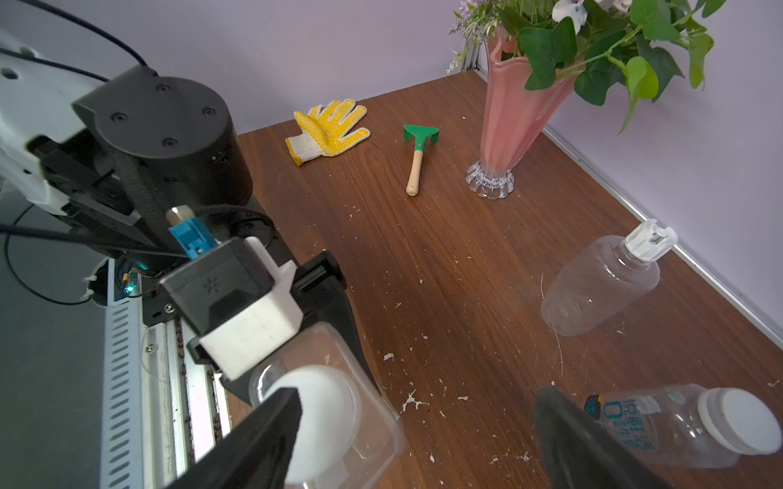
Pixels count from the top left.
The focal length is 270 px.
**A helper must lay a rope straight from the camera to one object. Which requires the shortest rope, the white bottle cap located at (651, 240) or the round white cap located at (314, 442)?**
the round white cap

**In a mirror-image copy of this photo, is the white bottle cap located at (651, 240) to the left or right of the round white cap located at (314, 442)?**
left

**To bring the camera into contact with one of the round white cap located at (314, 442) or the white bottle cap located at (651, 240), which needs less travel?**
the round white cap

**If the white bottle cap located at (651, 240) and the round white cap located at (314, 442) traded places in a tray, with the white bottle cap located at (651, 240) moving to where the round white cap located at (314, 442) is, which way in the image would the white bottle cap located at (651, 240) move, left or right?**
left

**If this photo were turned upside down, which would then appear higher in it: the white bottle cap located at (651, 240) or the round white cap located at (314, 442)?**
the round white cap

